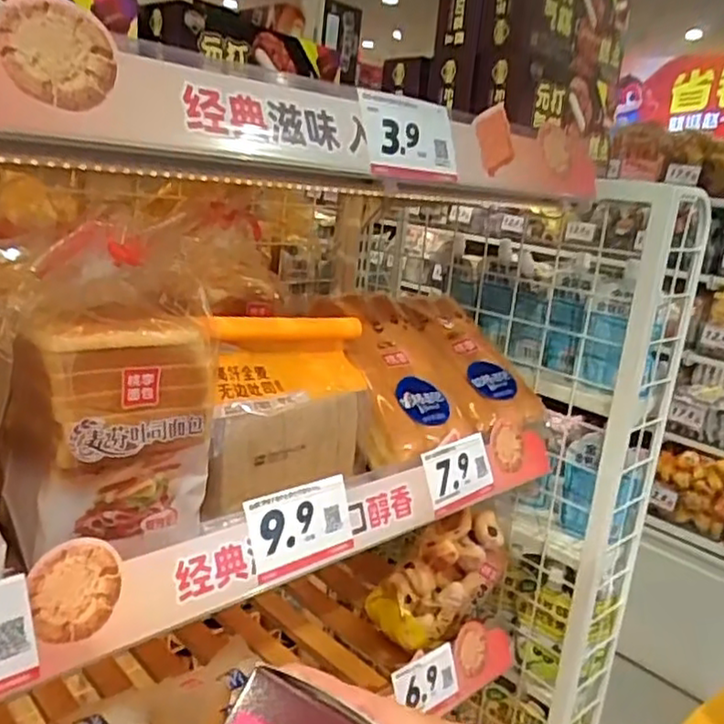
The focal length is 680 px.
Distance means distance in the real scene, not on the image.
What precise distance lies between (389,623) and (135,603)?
426 millimetres

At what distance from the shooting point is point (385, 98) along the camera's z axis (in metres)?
0.454

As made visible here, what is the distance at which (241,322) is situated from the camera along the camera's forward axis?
54.5 cm

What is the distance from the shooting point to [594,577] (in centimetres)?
80.4

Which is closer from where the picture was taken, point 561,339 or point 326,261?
point 561,339

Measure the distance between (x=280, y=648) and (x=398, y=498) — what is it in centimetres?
30.5

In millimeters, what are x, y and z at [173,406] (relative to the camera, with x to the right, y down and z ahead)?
(-126, 30, 455)

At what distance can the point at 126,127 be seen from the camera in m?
0.337

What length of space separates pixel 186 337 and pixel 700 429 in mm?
1758

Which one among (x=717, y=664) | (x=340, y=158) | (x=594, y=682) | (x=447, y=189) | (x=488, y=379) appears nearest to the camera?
(x=340, y=158)

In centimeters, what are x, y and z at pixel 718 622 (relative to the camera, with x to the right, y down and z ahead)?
(95.9, 70.1, 183.6)

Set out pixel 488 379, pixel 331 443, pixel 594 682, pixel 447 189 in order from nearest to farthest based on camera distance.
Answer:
1. pixel 447 189
2. pixel 331 443
3. pixel 488 379
4. pixel 594 682

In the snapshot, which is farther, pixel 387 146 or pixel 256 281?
pixel 256 281

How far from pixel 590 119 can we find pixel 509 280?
0.826 ft

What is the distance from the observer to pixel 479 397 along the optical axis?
730 millimetres

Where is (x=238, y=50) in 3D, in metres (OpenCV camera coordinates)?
(-0.106, -0.266, 0.583)

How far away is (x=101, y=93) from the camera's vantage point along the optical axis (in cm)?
33.7

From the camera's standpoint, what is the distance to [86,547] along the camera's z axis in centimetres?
41.2

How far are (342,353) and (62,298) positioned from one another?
0.904 ft

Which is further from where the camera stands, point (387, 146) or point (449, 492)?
point (449, 492)

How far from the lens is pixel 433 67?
575mm

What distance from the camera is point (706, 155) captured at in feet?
5.772

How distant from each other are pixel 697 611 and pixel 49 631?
189.2 cm
